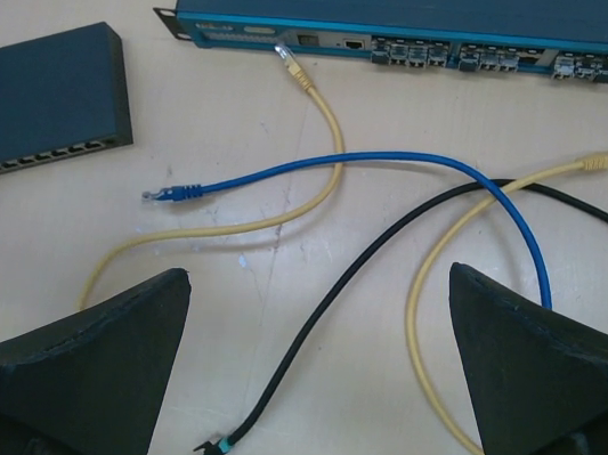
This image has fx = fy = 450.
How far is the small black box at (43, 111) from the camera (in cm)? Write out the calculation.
Actual size: about 10.1 cm
Edges: (27, 41), (54, 159)
Apparent size = sqrt((54 - 27)^2 + (159 - 41)^2) = 121 px
Distance from the camera = focal length * actual size / apparent size = 450 * 10.1 / 121 = 37.6 cm
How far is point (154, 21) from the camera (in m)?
0.388
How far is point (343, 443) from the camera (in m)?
0.312
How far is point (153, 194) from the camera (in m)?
0.330
